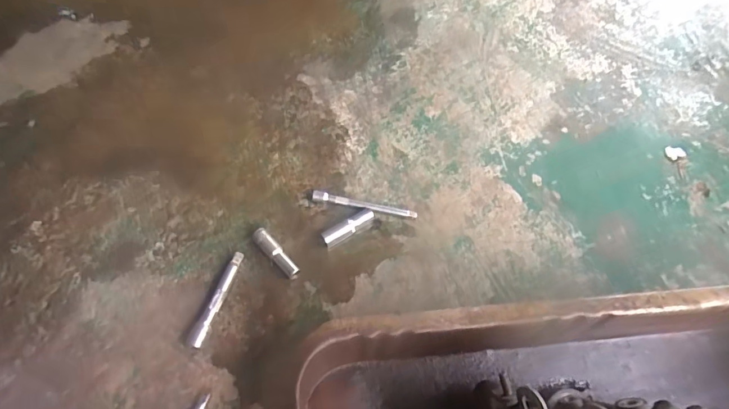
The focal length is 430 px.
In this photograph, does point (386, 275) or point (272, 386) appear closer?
point (272, 386)

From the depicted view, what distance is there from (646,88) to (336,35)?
57.3 cm

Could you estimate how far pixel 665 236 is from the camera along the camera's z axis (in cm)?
64.0

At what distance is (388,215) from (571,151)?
0.325 m

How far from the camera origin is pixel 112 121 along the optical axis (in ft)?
2.510

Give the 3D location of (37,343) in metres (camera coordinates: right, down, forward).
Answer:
(-0.381, 0.163, 0.507)

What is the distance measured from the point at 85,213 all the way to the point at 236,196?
0.201 m

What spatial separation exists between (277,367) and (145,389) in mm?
146

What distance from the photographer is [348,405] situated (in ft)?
1.622

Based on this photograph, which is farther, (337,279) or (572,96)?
(572,96)

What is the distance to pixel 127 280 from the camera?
0.550 metres

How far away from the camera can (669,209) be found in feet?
2.165

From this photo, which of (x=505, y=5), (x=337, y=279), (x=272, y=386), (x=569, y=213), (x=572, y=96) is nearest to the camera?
(x=272, y=386)

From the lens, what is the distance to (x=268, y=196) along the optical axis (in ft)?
2.081

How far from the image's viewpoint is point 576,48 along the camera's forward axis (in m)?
0.832

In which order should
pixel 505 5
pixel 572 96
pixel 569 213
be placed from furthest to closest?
1. pixel 505 5
2. pixel 572 96
3. pixel 569 213

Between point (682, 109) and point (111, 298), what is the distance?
949 mm

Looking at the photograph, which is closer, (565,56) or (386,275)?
(386,275)

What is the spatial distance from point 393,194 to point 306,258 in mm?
160

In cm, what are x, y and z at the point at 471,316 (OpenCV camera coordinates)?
(11.2, 11.8, 45.5)

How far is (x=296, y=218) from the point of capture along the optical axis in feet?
2.008

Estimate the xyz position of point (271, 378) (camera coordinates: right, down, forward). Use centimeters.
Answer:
(-10.8, 20.2, 50.3)

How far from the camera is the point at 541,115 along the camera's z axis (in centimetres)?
74.1
